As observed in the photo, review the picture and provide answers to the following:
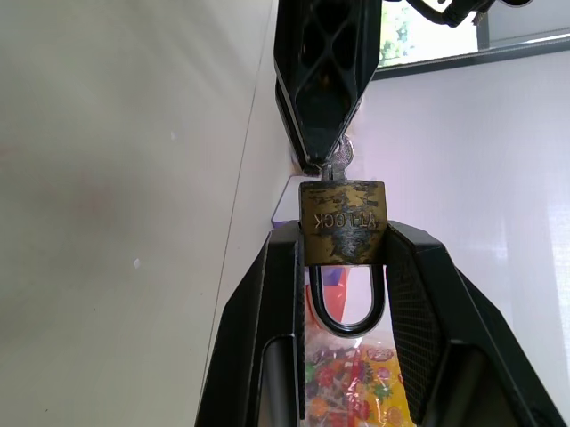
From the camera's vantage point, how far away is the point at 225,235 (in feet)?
1.041

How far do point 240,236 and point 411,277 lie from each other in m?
0.280

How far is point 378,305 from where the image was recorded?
0.329 feet

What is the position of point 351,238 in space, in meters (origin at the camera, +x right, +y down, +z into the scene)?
(0.019, 0.007, 0.096)

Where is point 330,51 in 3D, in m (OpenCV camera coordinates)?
(0.013, -0.042, 0.090)

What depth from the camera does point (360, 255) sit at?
9.5cm

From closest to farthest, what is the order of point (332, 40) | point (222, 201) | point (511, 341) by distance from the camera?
1. point (511, 341)
2. point (332, 40)
3. point (222, 201)

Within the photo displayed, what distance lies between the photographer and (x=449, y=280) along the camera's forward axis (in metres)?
0.067

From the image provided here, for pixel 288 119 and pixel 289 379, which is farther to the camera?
pixel 288 119

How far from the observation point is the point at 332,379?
0.374m

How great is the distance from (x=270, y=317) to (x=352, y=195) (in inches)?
1.88

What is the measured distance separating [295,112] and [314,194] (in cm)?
2.3

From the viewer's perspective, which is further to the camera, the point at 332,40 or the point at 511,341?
the point at 332,40

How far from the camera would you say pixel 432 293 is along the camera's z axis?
0.212 feet

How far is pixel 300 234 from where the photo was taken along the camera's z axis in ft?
0.314

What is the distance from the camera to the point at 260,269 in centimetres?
7.4

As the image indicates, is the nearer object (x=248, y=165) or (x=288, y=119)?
(x=288, y=119)

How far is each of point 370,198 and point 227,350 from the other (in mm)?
58

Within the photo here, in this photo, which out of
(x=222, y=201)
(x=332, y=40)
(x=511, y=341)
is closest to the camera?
(x=511, y=341)

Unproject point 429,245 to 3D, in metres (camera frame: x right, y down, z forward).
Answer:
(0.033, 0.007, 0.076)

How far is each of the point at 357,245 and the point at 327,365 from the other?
1.087ft

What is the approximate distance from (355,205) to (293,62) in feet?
0.136

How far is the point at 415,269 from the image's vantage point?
7.1 centimetres
